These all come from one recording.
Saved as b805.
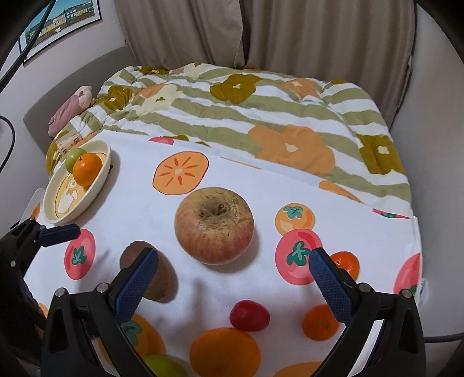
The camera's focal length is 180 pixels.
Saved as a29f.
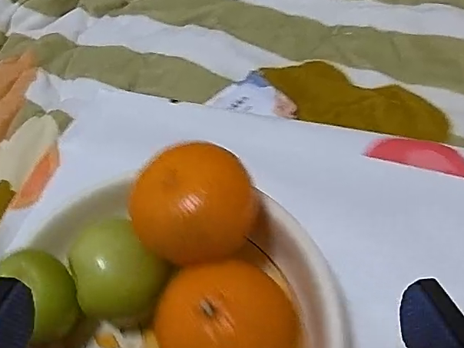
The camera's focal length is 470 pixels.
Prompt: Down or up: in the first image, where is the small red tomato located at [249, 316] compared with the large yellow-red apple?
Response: Down.

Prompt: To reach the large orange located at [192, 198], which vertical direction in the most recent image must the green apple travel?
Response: Up.

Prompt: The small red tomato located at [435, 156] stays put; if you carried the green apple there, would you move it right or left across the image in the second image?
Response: Right.

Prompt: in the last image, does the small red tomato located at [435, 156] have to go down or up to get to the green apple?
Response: Down.

